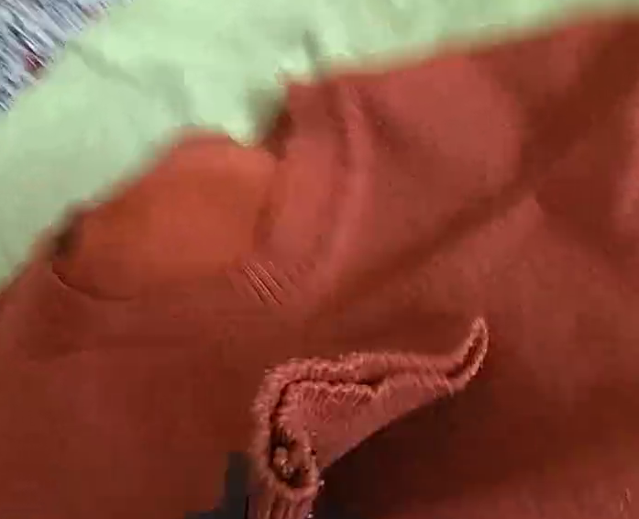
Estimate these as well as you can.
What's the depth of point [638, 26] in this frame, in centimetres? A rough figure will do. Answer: Around 14 centimetres
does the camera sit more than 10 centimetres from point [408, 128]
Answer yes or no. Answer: Yes
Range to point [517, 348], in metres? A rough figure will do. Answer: Around 0.13 metres
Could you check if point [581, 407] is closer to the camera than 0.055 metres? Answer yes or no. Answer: No
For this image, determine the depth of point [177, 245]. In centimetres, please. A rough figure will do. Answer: Around 21 centimetres
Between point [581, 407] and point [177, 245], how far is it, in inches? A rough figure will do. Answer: Around 6 inches
